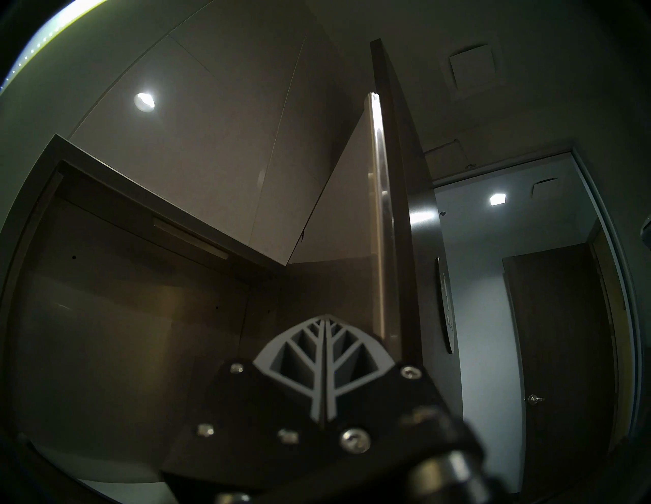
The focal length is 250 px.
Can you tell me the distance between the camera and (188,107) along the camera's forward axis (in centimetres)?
37.4

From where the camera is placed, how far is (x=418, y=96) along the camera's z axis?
4.373 ft

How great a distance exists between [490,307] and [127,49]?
3.03 meters

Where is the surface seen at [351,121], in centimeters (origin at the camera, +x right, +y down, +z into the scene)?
(11.9, -58.2, 105.5)

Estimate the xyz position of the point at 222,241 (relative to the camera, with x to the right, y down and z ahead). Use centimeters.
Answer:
(-16.0, -1.8, 37.9)

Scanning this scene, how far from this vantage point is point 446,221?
94.54 inches

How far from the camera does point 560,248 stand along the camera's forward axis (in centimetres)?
210.0

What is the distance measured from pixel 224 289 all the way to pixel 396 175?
421 mm

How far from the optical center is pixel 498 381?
2034mm

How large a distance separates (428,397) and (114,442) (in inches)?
17.14

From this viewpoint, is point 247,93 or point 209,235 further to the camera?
point 247,93

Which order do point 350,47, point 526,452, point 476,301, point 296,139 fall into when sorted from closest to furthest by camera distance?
point 296,139
point 350,47
point 526,452
point 476,301

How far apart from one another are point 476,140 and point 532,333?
5.958 ft

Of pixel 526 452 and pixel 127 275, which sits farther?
pixel 526 452

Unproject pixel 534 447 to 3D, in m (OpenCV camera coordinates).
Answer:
(1.771, 1.645, 1.526)

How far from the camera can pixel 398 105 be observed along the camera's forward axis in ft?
2.34

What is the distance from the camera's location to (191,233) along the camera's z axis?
34.3cm

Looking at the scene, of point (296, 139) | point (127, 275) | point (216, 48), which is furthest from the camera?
point (296, 139)

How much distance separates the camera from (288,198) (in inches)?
22.31

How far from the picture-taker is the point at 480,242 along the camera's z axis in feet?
8.81

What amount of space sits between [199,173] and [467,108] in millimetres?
1637

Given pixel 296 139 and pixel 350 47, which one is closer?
pixel 296 139

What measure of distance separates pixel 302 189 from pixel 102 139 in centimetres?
43.5
